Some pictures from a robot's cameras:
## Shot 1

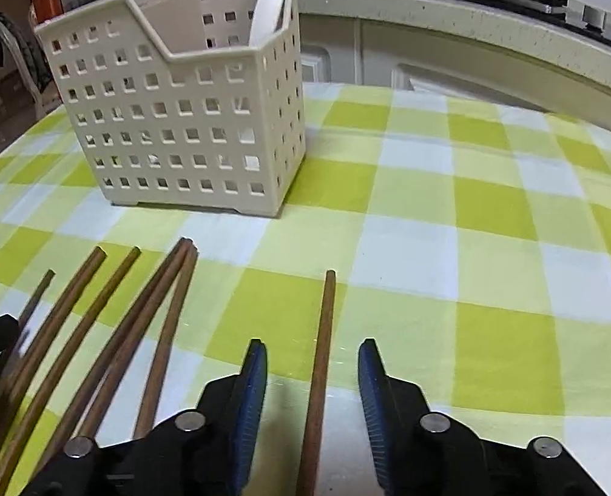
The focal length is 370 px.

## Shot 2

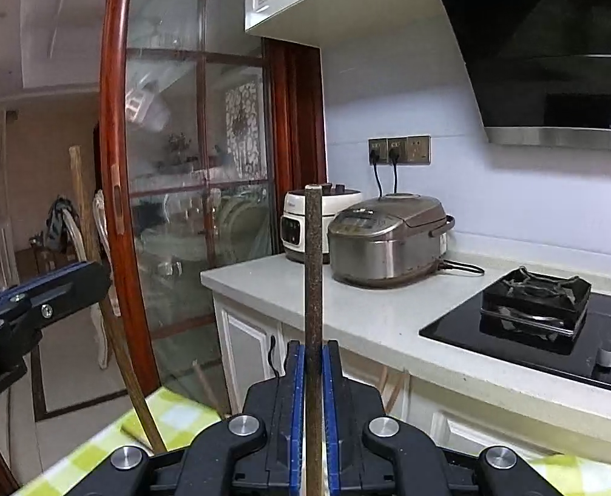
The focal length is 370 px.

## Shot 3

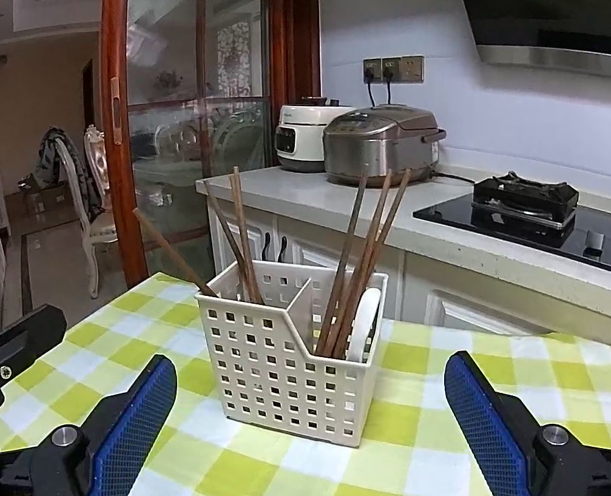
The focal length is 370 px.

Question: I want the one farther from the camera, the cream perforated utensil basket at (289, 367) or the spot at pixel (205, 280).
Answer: spot at pixel (205, 280)

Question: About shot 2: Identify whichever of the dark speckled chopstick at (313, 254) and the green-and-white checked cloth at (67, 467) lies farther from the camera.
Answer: green-and-white checked cloth

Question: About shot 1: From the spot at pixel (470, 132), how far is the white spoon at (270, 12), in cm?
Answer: 20.9

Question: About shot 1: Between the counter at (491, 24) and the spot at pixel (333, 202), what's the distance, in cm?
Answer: 32.1

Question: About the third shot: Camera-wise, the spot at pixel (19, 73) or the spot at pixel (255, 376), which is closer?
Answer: spot at pixel (255, 376)

